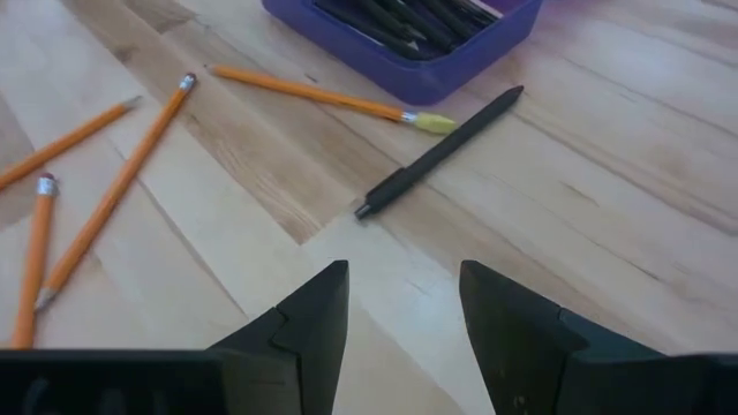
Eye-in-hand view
For the longest reach from an image edge to the orange pencil seen at <65, 266>, should the arm enter from the left or right edge? Answer: right
Which way should I push the black pen seen at <398, 183> to get it closer to the orange pencil seen at <65, 266>: right or left, from the camera's view? Answer: left
